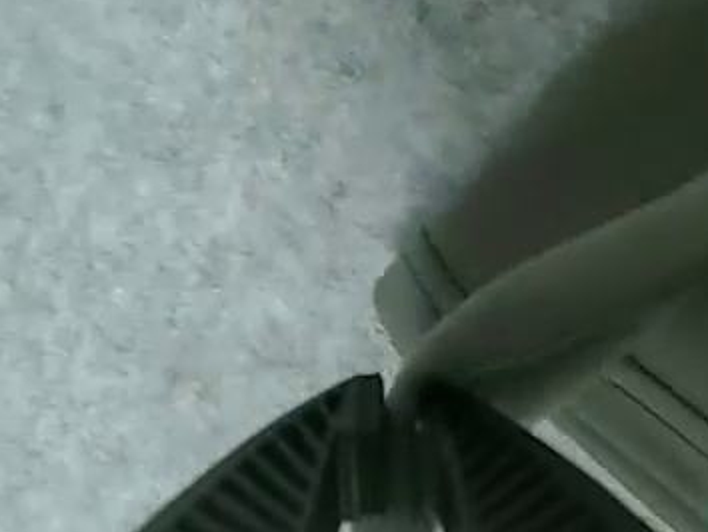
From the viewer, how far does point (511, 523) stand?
100 millimetres

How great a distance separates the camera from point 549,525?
0.325ft

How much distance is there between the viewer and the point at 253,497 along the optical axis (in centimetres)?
10.7

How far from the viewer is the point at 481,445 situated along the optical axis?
115 mm

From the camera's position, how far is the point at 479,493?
0.106 metres

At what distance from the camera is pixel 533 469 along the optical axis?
0.357 feet
